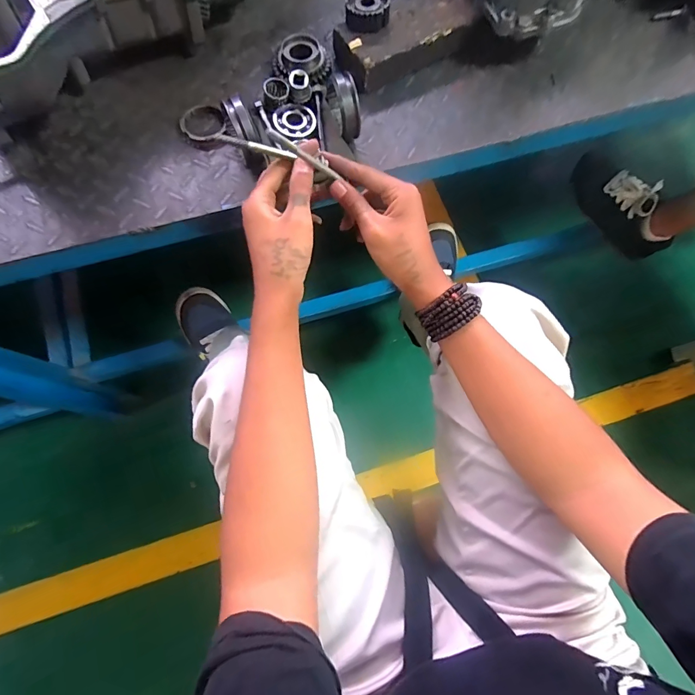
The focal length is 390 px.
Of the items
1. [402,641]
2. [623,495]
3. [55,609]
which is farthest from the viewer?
[55,609]

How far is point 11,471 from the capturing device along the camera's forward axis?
134.4 centimetres

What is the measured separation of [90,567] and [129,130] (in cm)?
144.7

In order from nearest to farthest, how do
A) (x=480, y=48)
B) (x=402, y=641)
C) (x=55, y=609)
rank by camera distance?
(x=402, y=641) < (x=480, y=48) < (x=55, y=609)

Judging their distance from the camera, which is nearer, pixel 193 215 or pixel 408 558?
pixel 193 215

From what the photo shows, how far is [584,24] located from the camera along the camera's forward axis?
1.856 ft

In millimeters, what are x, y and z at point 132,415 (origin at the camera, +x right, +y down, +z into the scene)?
(-607, 193, 1110)

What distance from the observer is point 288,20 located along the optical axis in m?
0.570

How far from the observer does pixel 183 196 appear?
1.570 ft

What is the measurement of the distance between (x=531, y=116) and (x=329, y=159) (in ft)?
1.057

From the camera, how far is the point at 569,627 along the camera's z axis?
0.419 m

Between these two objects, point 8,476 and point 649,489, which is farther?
point 8,476

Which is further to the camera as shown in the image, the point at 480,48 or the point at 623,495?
the point at 480,48

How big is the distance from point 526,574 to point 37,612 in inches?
57.71

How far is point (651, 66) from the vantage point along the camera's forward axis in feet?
1.912

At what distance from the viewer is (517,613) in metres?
0.424

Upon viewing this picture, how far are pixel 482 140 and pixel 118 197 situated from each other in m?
0.469

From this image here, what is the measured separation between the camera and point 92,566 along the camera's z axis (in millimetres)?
1343

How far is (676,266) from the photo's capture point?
45.35 inches

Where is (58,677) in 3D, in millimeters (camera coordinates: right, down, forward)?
(-882, 1008, 1200)

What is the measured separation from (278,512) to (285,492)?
0.018 m

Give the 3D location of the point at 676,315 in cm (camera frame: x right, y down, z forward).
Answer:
(95.5, -9.2, 114.1)

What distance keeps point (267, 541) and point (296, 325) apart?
19.2 cm
